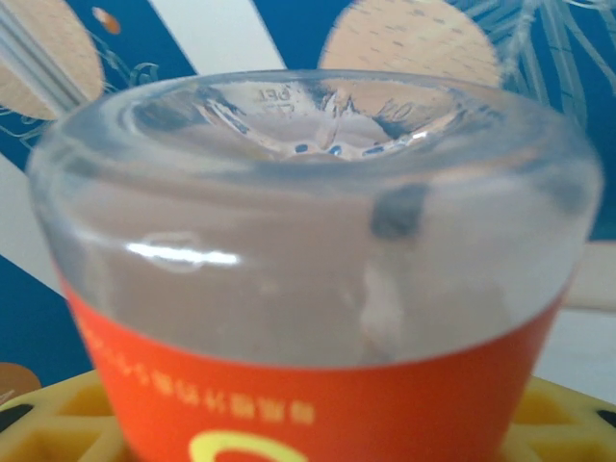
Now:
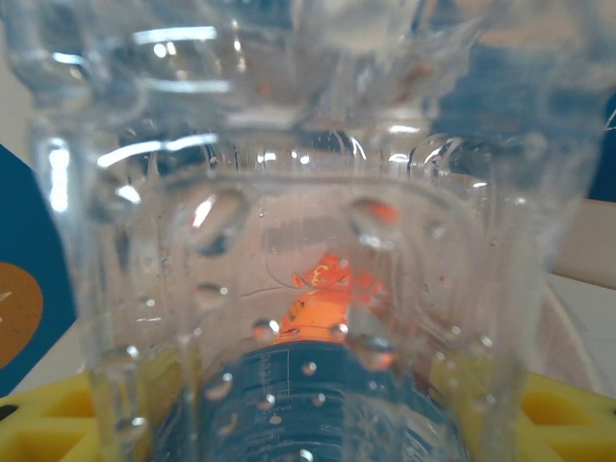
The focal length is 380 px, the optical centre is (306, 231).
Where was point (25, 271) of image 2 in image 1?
[27, 368]
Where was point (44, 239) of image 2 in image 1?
[44, 335]
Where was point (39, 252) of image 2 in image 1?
[40, 348]
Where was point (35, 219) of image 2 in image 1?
[36, 319]
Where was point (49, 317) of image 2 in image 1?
hidden
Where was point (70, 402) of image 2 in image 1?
on the gripper
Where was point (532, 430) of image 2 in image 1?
on the gripper
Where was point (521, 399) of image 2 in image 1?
on the gripper
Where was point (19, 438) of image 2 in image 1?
on the gripper
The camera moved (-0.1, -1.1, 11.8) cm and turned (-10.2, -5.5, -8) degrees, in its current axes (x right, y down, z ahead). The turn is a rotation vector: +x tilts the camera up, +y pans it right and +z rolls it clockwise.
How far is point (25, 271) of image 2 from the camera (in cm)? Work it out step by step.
Match in image 1: (27, 368)
Lens distortion: small
Without the rotation = (27, 368) rotated by (10.2, 5.5, 8) degrees = (78, 256)
Parallax in x = 78 - 25 = 53 px
Pixels from centre = 78 - 306 = -228 px
Depth = (focal length * move right - pixels from centre * move ahead) / parallax = (380 * (-0.1) - (-228) * 11.8) / 53 = (-38 - (-2690.4)) / 53 = 2652.4 / 53 = 50.0 cm
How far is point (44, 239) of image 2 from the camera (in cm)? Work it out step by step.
Match in image 1: (44, 335)
Lens distortion: small
Without the rotation = (44, 335) rotated by (10.2, 5.5, 8) degrees = (93, 230)
Parallax in x = 93 - 44 = 49 px
Pixels from centre = 93 - 306 = -213 px
Depth = (focal length * move right - pixels from centre * move ahead) / parallax = (380 * (-0.1) - (-213) * 11.8) / 49 = (-38 - (-2513.4)) / 49 = 2475.4 / 49 = 50.5 cm
